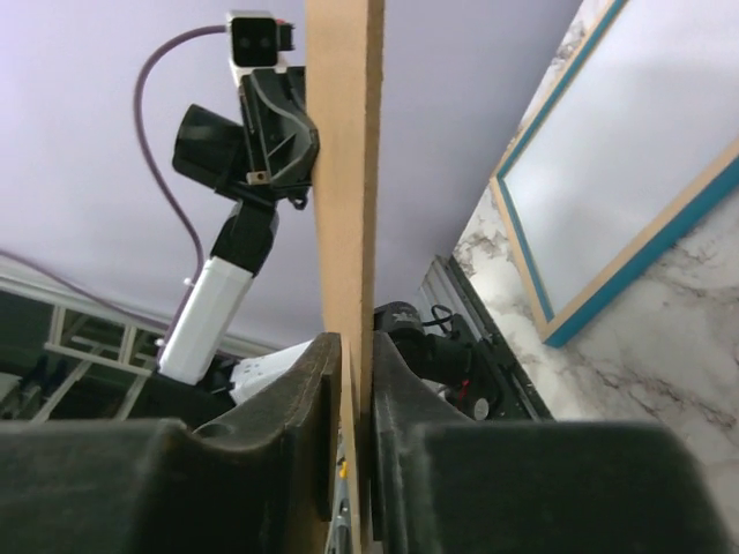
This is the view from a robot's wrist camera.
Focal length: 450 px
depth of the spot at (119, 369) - 306.9 centimetres
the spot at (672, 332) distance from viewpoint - 34.7 centimetres
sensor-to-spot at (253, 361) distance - 60.6 centimetres
